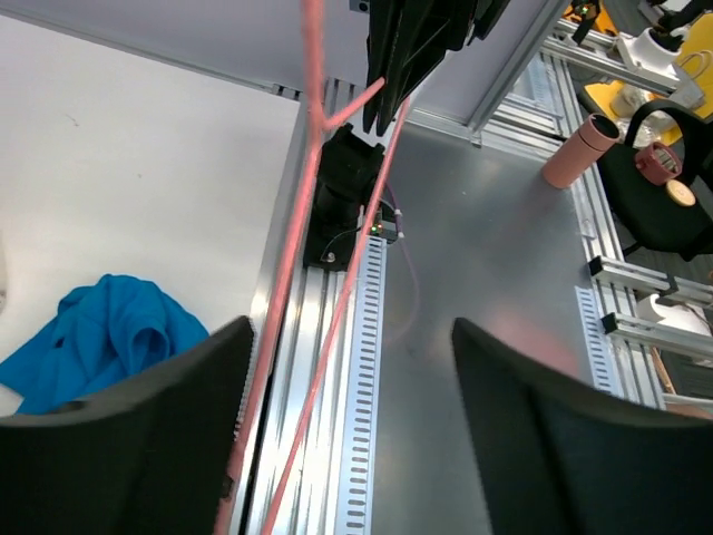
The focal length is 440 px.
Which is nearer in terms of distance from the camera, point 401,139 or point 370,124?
point 370,124

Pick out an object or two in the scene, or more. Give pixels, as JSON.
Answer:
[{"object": "hanger wires", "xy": [308, 167]}]

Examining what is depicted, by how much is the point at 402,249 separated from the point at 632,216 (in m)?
1.153

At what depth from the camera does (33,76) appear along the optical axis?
62.5 centimetres

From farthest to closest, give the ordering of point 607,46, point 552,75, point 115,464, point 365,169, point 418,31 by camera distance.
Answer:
1. point 607,46
2. point 552,75
3. point 365,169
4. point 418,31
5. point 115,464

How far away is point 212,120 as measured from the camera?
2.230 feet

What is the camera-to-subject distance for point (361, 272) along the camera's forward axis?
0.615 metres

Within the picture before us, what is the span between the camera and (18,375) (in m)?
0.426

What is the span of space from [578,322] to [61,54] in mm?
908

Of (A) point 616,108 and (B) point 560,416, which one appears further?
(A) point 616,108

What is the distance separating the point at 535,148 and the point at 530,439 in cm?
91.0

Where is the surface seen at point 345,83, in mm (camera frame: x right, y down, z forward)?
(-23, -354, 814)

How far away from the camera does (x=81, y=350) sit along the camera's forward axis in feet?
1.317

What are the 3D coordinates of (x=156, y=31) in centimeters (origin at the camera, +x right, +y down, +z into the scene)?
(-34.9, -41.5, 74.4)

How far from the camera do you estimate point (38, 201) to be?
1.752ft

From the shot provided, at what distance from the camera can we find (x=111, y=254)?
1.729ft

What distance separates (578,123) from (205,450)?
110.2cm

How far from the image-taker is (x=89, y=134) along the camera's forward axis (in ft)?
1.979
